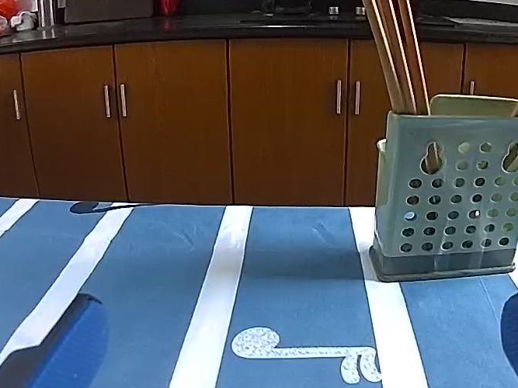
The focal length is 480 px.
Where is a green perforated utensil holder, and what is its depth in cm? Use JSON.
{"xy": [453, 219], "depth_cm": 36.7}
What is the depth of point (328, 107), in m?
1.50
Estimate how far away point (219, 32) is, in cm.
140.9
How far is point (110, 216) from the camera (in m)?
0.48
